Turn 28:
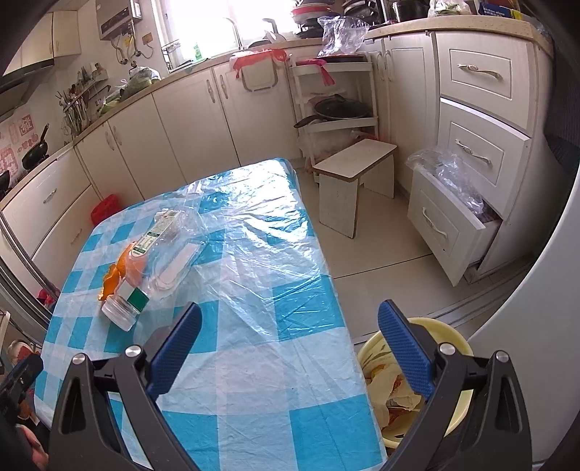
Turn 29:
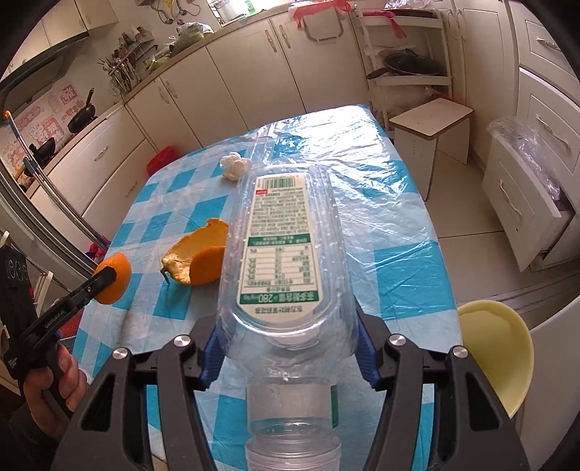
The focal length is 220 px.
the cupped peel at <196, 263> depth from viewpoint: 16.6cm
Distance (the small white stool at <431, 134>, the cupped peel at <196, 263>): 63.9cm
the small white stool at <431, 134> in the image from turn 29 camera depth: 47.0cm
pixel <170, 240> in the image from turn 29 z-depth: 26.3cm
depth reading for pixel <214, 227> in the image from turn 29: 20.1cm
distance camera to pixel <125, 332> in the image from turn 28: 18.8cm
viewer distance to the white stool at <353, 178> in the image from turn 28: 64.5cm
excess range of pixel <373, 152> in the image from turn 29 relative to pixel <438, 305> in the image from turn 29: 11.3cm
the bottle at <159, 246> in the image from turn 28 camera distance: 20.7cm
